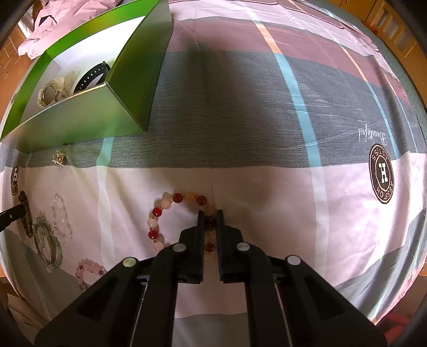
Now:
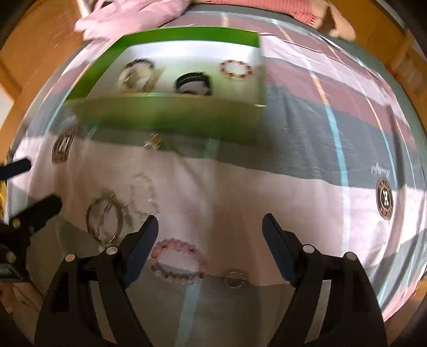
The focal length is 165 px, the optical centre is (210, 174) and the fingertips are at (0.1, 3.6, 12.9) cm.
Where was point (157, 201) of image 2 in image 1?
[69, 220]
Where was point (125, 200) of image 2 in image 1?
[51, 222]
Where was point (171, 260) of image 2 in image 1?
[92, 280]
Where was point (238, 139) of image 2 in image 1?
[129, 130]
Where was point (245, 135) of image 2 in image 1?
[131, 124]
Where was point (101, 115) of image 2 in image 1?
[25, 141]
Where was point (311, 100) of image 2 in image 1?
[251, 51]
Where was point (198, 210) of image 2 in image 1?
[98, 226]
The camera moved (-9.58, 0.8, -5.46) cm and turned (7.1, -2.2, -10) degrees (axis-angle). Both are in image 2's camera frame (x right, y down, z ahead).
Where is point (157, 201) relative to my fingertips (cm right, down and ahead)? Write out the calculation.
Match in image 1: (69, 220)
Lens distortion: too large to triangulate
Estimated depth ≈ 17.8 cm
Right of the camera ≈ -6.0 cm
Down from the camera ≈ 3.0 cm
From the fingertips = (right, down, depth) - fingertips = (-6.0, 3.0, 17.8) - (0.1, 3.6, 12.9) = (-6.1, -0.6, 4.9) cm
If I closed now, would that point be between the fingertips? no
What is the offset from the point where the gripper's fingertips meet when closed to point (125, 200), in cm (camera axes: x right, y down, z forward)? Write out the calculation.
Match in image 1: (51, 222)
Lens distortion: too large to triangulate
Estimated depth ≈ 17.8 cm
Right of the camera ≈ -10.3 cm
Down from the camera ≈ 3.2 cm
From the fingertips = (right, down, depth) - fingertips = (-10.3, 3.2, 17.8) - (0.1, 3.6, 12.9) = (-10.4, -0.4, 4.9) cm
If I closed now, would that point be between the fingertips? no
